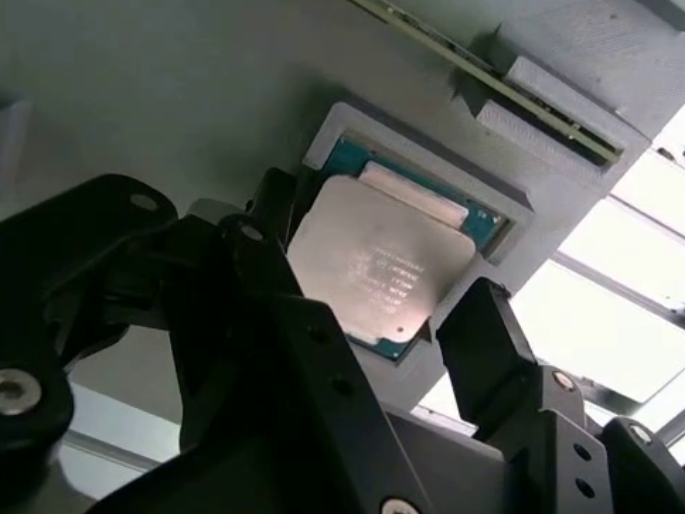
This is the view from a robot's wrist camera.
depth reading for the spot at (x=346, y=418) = 72 millimeters.
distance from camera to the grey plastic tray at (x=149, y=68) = 138 millimeters.
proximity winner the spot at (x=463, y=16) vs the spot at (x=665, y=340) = The spot at (x=463, y=16).
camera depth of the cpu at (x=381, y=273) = 146 millimeters.
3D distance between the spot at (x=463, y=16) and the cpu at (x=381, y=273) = 64 millimeters.
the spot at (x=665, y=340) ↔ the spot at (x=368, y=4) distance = 145 millimeters.
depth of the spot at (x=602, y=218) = 160 millimeters.
